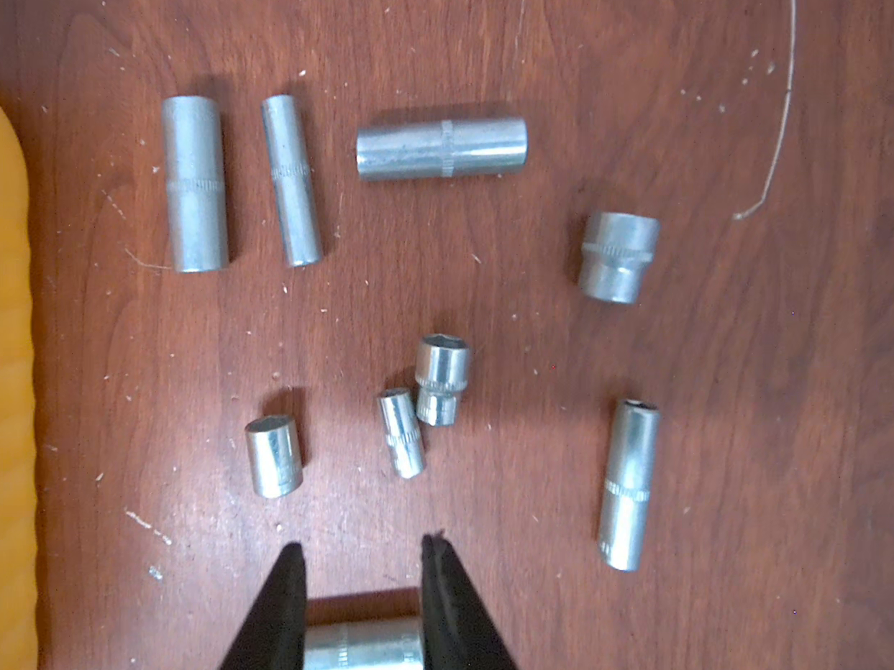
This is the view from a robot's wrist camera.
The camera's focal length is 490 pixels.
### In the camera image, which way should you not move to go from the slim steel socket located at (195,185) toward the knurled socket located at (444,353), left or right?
Left

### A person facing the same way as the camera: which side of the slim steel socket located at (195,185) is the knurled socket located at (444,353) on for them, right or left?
Right

